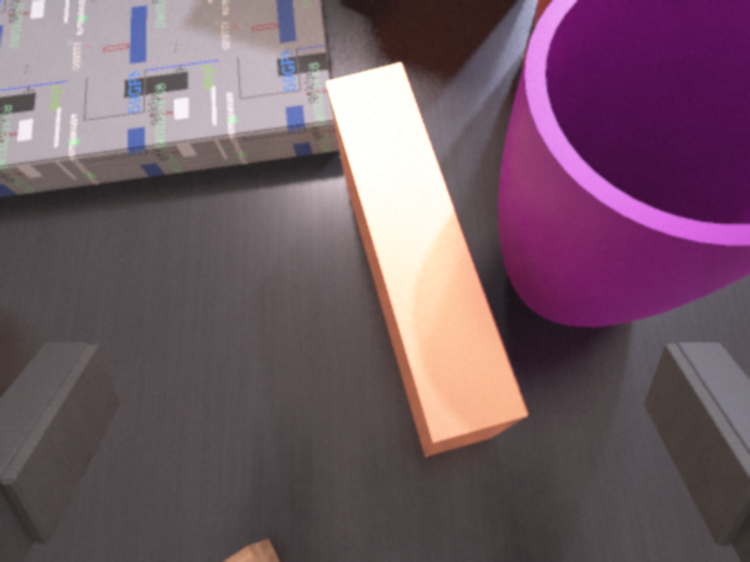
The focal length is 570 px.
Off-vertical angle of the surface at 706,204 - 9 deg
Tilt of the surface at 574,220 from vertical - 0 deg
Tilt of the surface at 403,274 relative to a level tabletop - 0 deg
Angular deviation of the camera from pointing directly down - 20 deg
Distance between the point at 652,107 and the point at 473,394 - 104 millimeters
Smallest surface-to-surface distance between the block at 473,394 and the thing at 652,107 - 13 millimeters
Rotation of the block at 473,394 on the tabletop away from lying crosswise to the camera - 75 deg
